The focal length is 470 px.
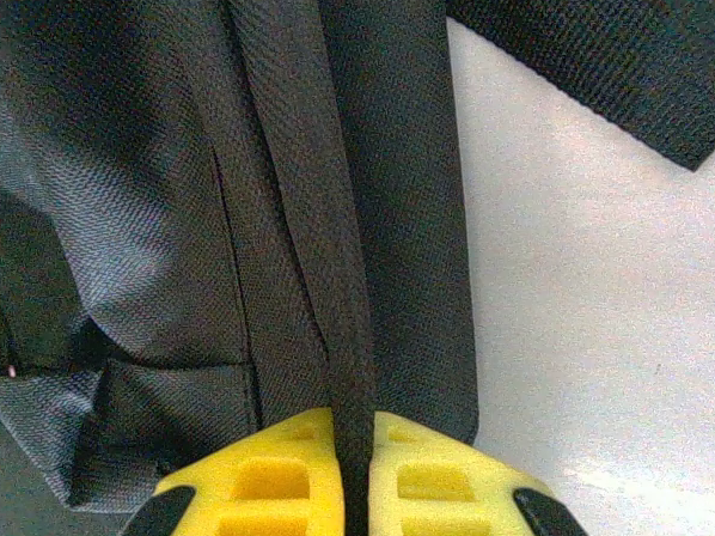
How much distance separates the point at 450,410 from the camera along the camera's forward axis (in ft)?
0.353

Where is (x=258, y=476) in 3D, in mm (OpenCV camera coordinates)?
(-15, 32, 72)

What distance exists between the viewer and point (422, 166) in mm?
95

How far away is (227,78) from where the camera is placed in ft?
0.256

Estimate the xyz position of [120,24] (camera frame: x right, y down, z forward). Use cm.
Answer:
(-4.9, -5.1, 9.6)

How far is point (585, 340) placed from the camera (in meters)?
0.115

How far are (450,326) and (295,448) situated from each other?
1.72 inches

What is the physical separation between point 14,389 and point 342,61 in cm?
11.9

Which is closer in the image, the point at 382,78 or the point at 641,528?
the point at 382,78

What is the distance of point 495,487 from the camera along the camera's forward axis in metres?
0.064

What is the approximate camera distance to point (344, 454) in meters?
0.073

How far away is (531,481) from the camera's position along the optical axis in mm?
67

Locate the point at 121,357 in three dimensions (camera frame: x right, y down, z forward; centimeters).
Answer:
(-6.0, 2.3, 11.8)

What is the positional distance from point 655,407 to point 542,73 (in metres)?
0.081

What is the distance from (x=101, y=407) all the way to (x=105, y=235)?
1.95 inches

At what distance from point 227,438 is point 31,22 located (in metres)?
0.100

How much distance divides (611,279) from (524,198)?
2.8 centimetres

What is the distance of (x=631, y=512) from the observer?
117mm

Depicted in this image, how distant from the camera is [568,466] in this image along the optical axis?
0.406 ft
